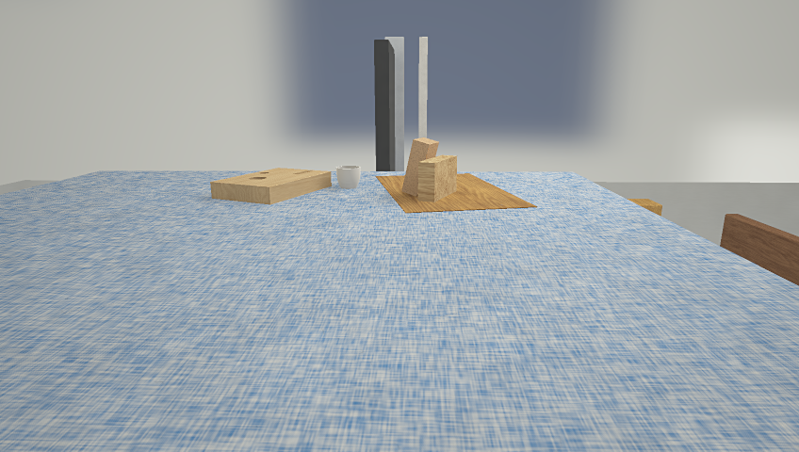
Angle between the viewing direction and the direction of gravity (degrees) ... 75°
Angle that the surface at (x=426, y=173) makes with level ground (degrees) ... 90°
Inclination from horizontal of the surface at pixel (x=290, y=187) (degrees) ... 89°
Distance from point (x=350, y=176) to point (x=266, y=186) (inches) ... 8 inches
